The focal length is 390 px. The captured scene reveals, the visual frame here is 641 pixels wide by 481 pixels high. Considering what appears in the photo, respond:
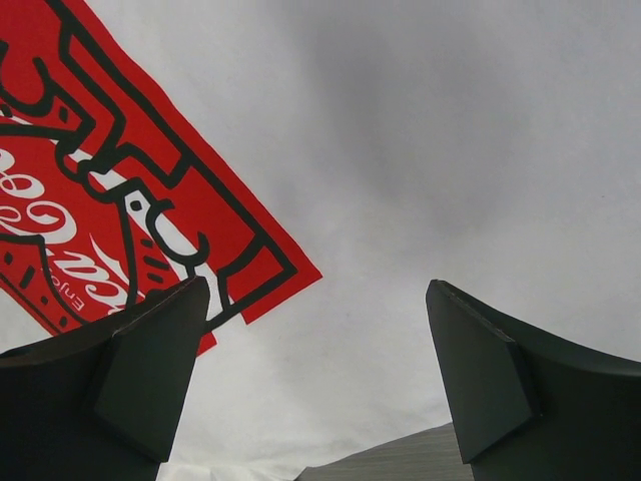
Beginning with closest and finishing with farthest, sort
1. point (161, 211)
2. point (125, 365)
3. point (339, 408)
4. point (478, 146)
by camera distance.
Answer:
point (125, 365), point (478, 146), point (161, 211), point (339, 408)

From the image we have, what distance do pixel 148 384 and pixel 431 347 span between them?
0.15 metres

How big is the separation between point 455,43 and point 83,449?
0.16 m

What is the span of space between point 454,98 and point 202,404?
280mm

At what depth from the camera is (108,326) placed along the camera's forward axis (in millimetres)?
94

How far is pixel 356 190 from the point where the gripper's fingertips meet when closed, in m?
0.06

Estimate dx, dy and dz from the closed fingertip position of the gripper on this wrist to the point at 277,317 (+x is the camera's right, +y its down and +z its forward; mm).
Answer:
(-24, 28, 87)

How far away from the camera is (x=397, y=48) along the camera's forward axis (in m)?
0.15

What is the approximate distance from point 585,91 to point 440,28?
0.185 feet

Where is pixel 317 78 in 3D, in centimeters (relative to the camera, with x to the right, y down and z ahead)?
(-0.2, -6.9, 16.7)

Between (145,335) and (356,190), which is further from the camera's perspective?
(356,190)

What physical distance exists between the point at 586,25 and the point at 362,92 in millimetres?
80

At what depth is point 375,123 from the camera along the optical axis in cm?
16.8

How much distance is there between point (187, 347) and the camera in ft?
0.42

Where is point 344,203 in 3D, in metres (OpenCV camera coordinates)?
(0.011, -0.017, 0.190)

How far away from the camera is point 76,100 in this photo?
8.37 inches

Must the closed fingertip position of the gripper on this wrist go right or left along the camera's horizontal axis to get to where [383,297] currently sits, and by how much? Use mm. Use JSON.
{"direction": "right", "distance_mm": 35}

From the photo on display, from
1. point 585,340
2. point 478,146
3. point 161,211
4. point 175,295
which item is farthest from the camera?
point 161,211

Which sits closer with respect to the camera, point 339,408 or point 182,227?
point 182,227

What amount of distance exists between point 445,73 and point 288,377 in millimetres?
200

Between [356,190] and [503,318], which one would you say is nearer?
[503,318]

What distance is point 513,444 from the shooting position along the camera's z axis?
8.4 centimetres

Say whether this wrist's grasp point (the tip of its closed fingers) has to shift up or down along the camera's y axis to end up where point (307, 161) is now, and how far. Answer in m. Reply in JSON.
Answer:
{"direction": "up", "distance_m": 0.055}

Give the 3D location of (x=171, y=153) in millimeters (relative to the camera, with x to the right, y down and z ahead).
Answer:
(-80, -46, 208)

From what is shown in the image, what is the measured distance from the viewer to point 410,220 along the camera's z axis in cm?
18.2

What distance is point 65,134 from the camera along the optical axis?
0.23 metres

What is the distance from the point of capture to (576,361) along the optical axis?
72 mm
